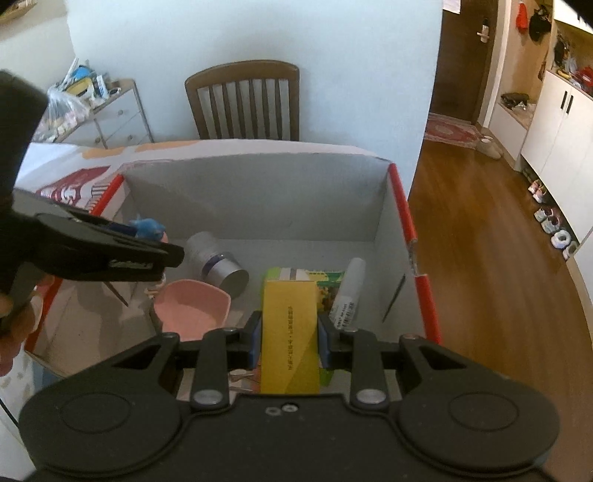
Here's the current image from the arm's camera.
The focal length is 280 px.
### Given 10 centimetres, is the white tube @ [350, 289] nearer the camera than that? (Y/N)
N.

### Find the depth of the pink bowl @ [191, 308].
About 23.7 centimetres.

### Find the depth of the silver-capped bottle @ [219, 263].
About 25.1 centimetres.

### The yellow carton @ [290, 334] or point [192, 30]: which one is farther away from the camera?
Point [192, 30].

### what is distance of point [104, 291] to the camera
About 23.0 centimetres.

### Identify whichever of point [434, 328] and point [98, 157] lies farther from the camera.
Point [98, 157].

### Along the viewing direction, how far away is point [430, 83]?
About 83.0 centimetres.

